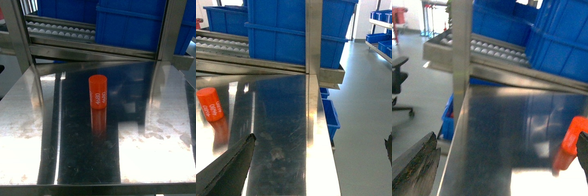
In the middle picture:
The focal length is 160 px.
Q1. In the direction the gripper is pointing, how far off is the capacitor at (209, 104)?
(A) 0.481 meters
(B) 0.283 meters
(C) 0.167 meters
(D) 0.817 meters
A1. B

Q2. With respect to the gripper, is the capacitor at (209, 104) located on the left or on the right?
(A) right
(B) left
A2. B

